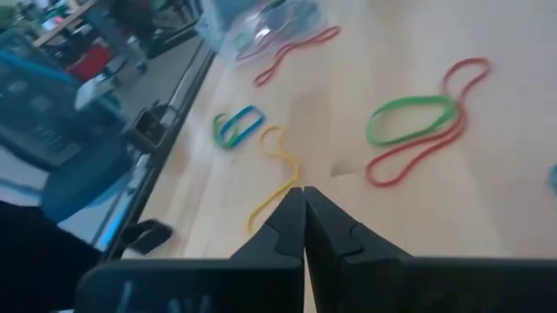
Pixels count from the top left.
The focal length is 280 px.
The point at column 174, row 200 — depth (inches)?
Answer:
12.3 inches
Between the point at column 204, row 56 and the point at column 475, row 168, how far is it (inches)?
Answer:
20.6 inches
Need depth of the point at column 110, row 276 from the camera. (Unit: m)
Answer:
0.033 meters
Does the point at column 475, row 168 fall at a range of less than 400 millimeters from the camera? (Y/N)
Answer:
Y
